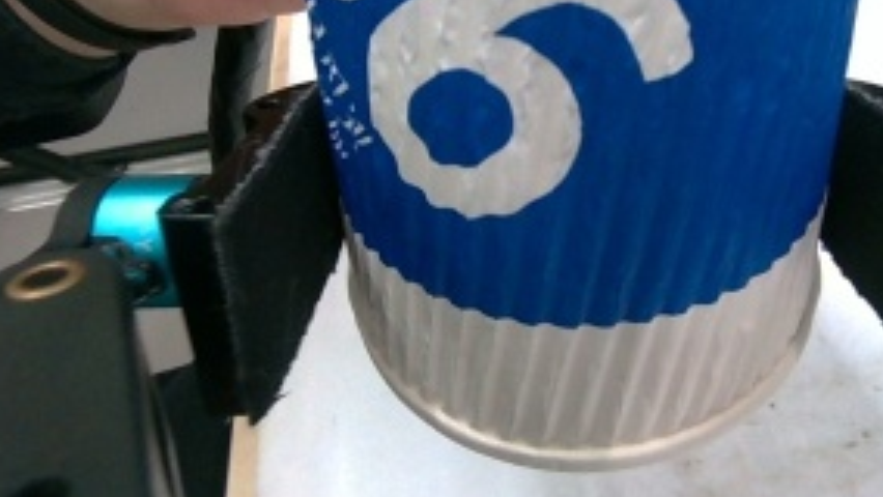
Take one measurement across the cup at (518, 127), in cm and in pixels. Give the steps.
Real size ≈ 6.3 cm
Edges: (331, 127), (834, 127)
Apparent size = 834 − 331 = 503 px
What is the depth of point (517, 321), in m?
0.082
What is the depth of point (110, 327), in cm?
6.1
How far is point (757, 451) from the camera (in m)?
0.225
